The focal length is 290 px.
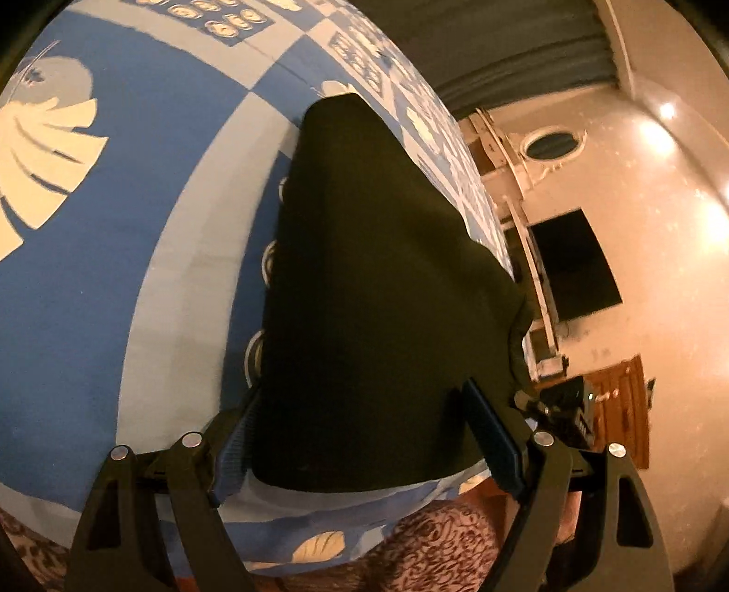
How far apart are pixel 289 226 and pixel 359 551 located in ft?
0.969

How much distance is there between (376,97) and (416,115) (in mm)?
233

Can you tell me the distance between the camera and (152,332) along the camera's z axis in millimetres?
79

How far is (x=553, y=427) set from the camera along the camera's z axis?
23.5 cm

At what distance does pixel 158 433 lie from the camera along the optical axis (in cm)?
6.9

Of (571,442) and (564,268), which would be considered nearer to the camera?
(571,442)

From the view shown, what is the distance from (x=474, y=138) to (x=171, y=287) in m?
3.100

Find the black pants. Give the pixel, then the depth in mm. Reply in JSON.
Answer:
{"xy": [376, 292], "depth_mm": 126}

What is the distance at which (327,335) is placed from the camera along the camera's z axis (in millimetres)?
106

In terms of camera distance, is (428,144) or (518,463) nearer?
(518,463)

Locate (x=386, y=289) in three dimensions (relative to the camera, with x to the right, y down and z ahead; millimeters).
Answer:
(10, -3, 131)

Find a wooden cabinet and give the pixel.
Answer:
(618,404)

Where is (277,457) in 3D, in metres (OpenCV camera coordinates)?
(-0.031, 0.056, 0.085)

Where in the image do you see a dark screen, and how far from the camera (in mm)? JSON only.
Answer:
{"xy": [576, 269], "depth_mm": 1573}

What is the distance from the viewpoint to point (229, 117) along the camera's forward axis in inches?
5.22

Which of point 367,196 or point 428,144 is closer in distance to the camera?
point 367,196

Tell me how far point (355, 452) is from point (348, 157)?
154mm

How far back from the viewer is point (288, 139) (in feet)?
0.562

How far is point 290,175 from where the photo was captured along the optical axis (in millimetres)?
149

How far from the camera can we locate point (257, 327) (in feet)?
0.385
